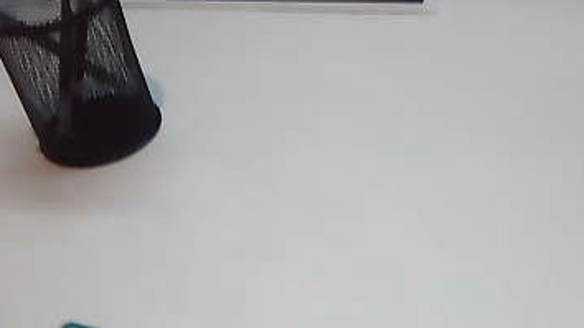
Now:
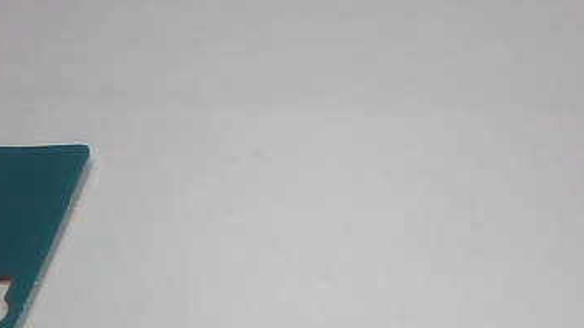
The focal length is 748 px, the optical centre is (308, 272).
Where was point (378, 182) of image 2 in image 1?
out of view
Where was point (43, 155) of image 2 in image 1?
out of view
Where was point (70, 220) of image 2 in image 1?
out of view
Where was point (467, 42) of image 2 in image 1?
out of view
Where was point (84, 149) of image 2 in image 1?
out of view
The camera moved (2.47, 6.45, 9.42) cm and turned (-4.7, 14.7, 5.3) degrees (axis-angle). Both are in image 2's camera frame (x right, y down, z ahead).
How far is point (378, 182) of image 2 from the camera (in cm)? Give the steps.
In image 1: out of view, so can't triangulate
Depth: about 23.1 cm
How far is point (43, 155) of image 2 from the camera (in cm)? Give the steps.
In image 1: out of view, so can't triangulate
Depth: about 23.8 cm
